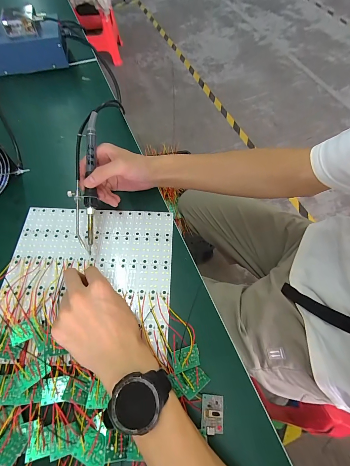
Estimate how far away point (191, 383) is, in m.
0.285
